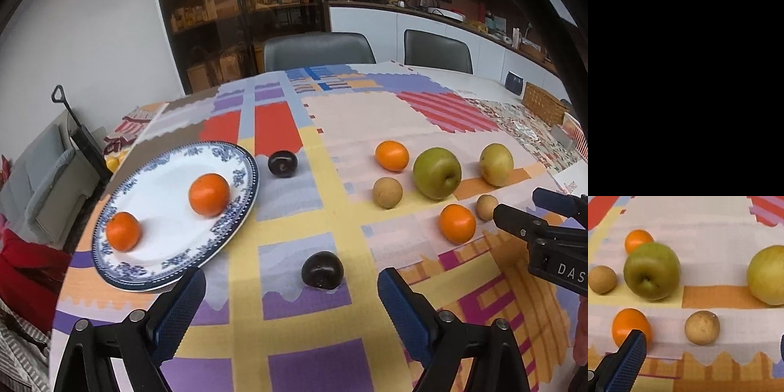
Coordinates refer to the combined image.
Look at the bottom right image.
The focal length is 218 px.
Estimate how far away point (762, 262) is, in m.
0.168
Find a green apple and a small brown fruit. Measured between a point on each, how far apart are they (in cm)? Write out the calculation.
Green apple: pixel (651, 272), depth ~ 16.3 cm
Small brown fruit: pixel (702, 328), depth ~ 14.7 cm
Difference across the image ~ 5.6 cm
Depth difference = 16.3 - 14.7 = 1.6 cm
Total distance = sqrt(difference across the image**2 + depth difference**2) = sqrt(5.6**2 + 1.6**2) = 5.8 cm
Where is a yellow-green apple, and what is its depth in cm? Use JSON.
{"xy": [776, 275], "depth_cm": 16.1}
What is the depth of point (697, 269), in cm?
21.7
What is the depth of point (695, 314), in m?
0.156
